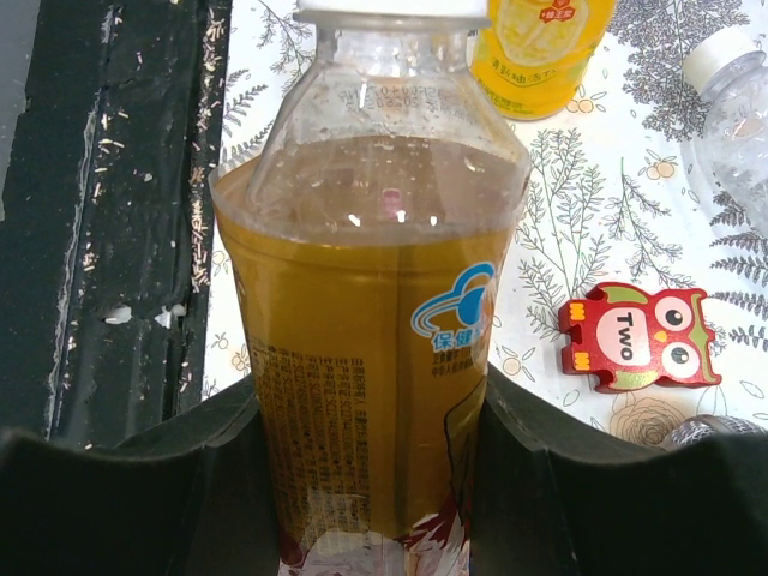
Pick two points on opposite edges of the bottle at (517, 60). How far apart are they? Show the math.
Actual span ≈ 6.1 cm
Opposite edges: (474, 60), (588, 60)
Span in the image = 588 - 474 = 114 px
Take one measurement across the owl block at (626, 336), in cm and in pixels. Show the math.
Actual span ≈ 6.7 cm
Opposite edges: (571, 340), (712, 331)
Span in the image = √((712 - 571)² + (340 - 331)²) = 141 px
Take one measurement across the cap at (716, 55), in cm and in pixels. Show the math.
Actual span ≈ 1.8 cm
Opposite edges: (705, 39), (724, 66)
Span in the image = √((724 - 705)² + (66 - 39)²) = 33 px
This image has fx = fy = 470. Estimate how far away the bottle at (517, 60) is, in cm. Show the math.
Distance from the camera = focal length × actual span / span in the image = 470 × 6.1 / 114 = 25.1 cm
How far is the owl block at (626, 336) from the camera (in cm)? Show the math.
Distance from the camera = focal length × actual span / span in the image = 470 × 6.7 / 141 = 22.3 cm
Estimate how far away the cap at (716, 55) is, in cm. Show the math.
Distance from the camera = focal length × actual span / span in the image = 470 × 1.8 / 33 = 25.6 cm
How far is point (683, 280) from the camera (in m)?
0.255
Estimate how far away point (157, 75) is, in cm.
32.6
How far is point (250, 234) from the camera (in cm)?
7.2
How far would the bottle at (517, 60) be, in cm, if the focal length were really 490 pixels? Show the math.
Distance from the camera = focal length × actual span / span in the image = 490 × 6.1 / 114 = 26.2 cm
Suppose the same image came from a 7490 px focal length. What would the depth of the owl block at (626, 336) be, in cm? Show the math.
Distance from the camera = focal length × actual span / span in the image = 7490 × 6.7 / 141 = 355.9 cm
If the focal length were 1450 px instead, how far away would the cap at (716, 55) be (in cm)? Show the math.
Distance from the camera = focal length × actual span / span in the image = 1450 × 1.8 / 33 = 79.1 cm
